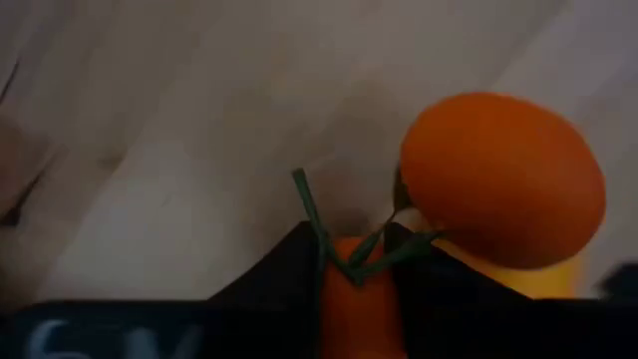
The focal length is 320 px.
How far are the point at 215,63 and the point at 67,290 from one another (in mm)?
106

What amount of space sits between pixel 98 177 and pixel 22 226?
1.25 inches

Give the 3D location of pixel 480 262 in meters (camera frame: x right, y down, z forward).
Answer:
(0.056, 0.028, 0.112)

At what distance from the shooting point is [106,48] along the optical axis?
9.6 centimetres

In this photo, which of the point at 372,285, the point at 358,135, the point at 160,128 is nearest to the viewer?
the point at 372,285

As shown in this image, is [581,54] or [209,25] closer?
[209,25]

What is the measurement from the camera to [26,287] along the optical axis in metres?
0.121

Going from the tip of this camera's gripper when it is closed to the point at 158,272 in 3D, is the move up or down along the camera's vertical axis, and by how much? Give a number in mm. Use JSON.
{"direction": "down", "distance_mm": 18}

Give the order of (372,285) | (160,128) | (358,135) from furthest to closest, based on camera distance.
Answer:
(358,135) > (160,128) > (372,285)

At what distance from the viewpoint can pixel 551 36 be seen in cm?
13.6

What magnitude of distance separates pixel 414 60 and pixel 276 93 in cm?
5.5

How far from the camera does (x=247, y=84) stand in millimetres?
111

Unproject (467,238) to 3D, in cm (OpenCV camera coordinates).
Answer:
(5.0, 1.9, 11.1)

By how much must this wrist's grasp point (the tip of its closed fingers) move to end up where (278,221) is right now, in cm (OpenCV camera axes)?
(-2.8, -0.2, 2.9)

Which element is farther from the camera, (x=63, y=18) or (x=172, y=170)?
(x=172, y=170)

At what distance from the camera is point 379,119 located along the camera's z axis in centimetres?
13.1

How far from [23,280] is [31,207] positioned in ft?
0.104

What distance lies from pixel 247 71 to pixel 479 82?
0.096m

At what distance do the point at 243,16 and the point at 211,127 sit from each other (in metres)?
0.038

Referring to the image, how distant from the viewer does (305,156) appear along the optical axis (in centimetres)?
12.9

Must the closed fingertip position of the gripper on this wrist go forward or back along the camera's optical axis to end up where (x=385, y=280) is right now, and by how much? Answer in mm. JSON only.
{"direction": "back", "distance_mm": 20}

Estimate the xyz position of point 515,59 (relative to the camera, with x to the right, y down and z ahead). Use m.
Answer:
(0.083, -0.052, 0.136)

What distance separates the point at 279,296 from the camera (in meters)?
0.060

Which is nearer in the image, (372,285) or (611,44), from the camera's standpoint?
(372,285)

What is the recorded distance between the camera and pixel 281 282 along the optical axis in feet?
0.214

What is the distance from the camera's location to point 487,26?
126 mm

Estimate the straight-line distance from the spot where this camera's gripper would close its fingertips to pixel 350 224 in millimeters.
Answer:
40
